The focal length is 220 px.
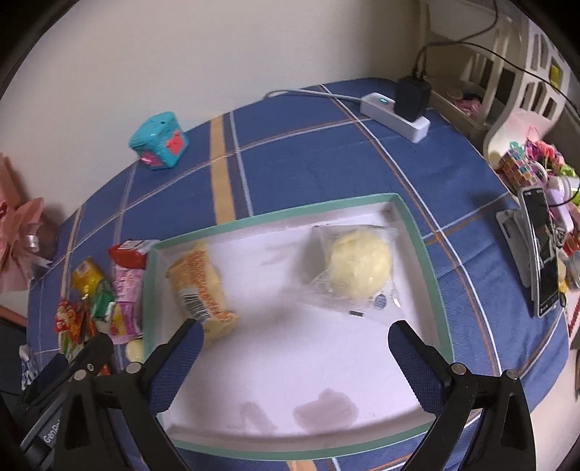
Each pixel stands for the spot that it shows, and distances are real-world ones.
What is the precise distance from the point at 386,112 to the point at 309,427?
42.0 centimetres

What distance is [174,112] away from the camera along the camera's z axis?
0.334 metres

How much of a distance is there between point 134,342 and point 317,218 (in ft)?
0.800

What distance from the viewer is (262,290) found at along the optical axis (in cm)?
22.0

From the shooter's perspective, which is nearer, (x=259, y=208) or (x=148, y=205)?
(x=259, y=208)

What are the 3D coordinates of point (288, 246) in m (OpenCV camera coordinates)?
(-0.005, -0.009, 0.234)

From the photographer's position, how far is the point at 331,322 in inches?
7.76

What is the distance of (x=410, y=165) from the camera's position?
0.257 meters

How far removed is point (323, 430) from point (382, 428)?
0.055 m

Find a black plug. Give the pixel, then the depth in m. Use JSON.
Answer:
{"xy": [399, 109], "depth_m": 0.254}

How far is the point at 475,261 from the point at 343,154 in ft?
0.716

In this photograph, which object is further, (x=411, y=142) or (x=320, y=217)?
(x=411, y=142)

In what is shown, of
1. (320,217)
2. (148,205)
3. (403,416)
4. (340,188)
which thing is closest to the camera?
(403,416)

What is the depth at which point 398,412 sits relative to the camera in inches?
5.99

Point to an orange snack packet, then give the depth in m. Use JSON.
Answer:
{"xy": [201, 286], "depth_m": 0.196}

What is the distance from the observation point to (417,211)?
23.0 cm

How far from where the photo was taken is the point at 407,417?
148 mm

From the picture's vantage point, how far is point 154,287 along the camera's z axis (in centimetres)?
22.3

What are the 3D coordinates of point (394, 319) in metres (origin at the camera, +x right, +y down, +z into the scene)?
(0.095, 0.060, 0.188)

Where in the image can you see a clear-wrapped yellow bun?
[359, 266]

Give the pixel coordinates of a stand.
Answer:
[515, 249]

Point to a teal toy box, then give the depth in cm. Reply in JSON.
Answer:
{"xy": [160, 143], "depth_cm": 28.3}
